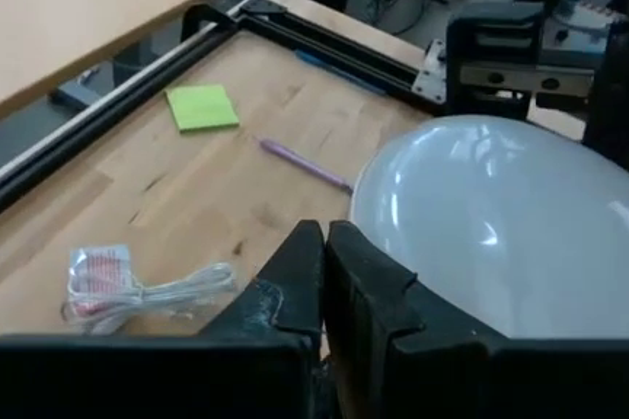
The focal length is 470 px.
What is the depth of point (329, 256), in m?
0.088
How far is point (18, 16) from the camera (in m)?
0.680
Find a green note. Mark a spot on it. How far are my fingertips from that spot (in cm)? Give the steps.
Where the fingertips would meet: at (326, 243), depth ≈ 11.0 cm
Green note: at (200, 104), depth ≈ 59.2 cm
Forward = object depth - fingertip depth = 59.2 - 11.0 = 48.2 cm
Right of the fingertips ≈ -11.3 cm
Down from the fingertips ≈ -9.1 cm
Distance = √(forward² + right² + down²) = √(48.2² + (-11.3)² + (-9.1)²) = 50.3 cm
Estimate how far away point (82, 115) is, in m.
0.533
